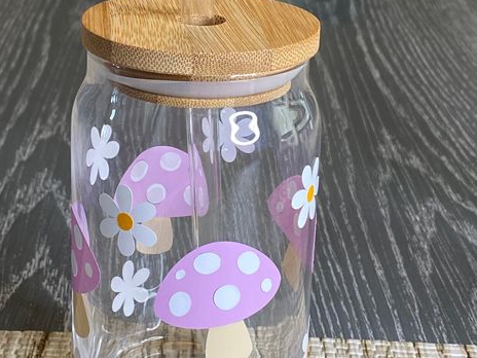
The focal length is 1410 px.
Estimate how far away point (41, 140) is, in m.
0.662
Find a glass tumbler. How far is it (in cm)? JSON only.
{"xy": [194, 236], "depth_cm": 44.6}
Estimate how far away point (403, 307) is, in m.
0.517
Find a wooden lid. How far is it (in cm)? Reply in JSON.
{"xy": [199, 45], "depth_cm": 39.5}
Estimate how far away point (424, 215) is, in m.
0.590
